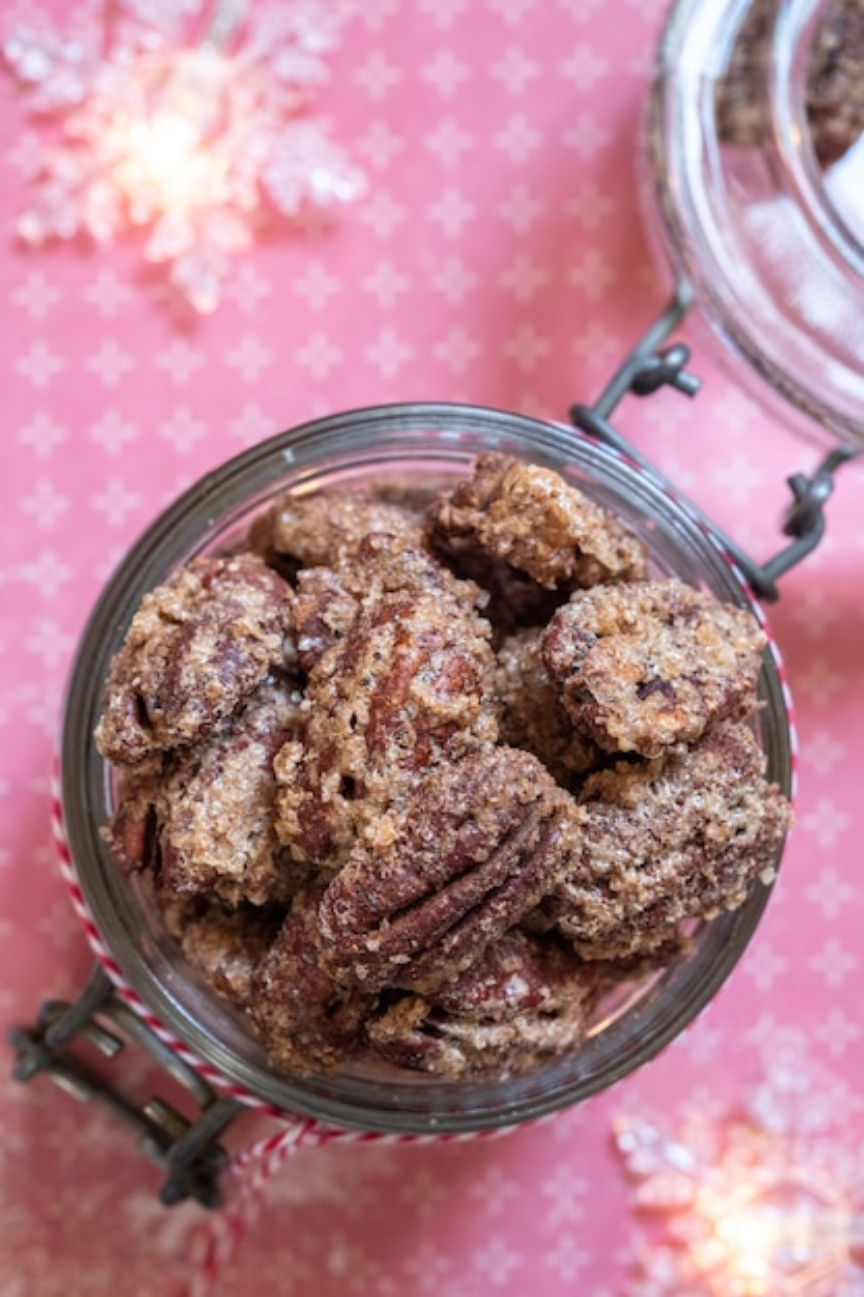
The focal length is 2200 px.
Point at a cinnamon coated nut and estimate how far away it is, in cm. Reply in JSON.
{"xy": [384, 703], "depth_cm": 24.8}
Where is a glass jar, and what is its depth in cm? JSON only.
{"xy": [216, 529], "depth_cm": 28.5}
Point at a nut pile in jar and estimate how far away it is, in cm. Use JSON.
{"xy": [438, 771], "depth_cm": 24.8}
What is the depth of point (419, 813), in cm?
24.6
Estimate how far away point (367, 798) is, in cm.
24.7
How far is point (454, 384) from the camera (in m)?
0.336
